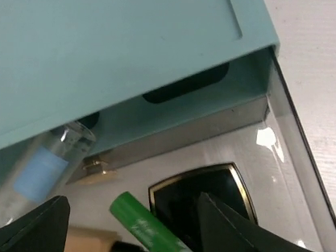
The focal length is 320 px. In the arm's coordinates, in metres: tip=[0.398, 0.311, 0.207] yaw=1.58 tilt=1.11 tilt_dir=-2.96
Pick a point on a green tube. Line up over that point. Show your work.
Green tube: pixel (155, 237)
Spot straight below the gripper: (171, 208)
Gap right in the image ≈ -0.007 m
Gap up in the image ≈ -0.018 m
Image right, in the arm's axes = (cos(yaw), sin(yaw)) = (cos(1.58), sin(1.58)) = (-0.009, 1.000)
Image up, in the arm's axes = (-sin(yaw), cos(yaw)) = (-1.000, -0.009)
Move = gap right · image right + gap up · image up = -0.007 · (-0.009, 1.000) + (-0.018) · (-1.000, -0.009) = (0.018, -0.007) m
Goal = tip + move = (0.398, 0.311) + (0.018, -0.007) = (0.416, 0.304) m
Length of the move = √(0.018² + (-0.007)²) = 0.019 m
Already lined up (within 0.02 m)? 0.019 < 0.02, so yes
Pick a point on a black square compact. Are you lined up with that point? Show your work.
Black square compact: pixel (184, 199)
Spot straight below the gripper: (171, 208)
Gap right in the image ≈ 0.010 m
Gap up in the image ≈ 0.005 m
Image right, in the arm's axes = (cos(yaw), sin(yaw)) = (cos(1.58), sin(1.58)) = (-0.009, 1.000)
Image up, in the arm's axes = (-sin(yaw), cos(yaw)) = (-1.000, -0.009)
Move = gap right · image right + gap up · image up = 0.010 · (-0.009, 1.000) + 0.005 · (-1.000, -0.009) = (-0.005, 0.010) m
Goal = tip + move = (0.398, 0.311) + (-0.005, 0.010) = (0.393, 0.321) m
Length of the move = √((-0.005)² + 0.010²) = 0.011 m
Lined up (within 0.02 m)? 0.011 < 0.02, so yes
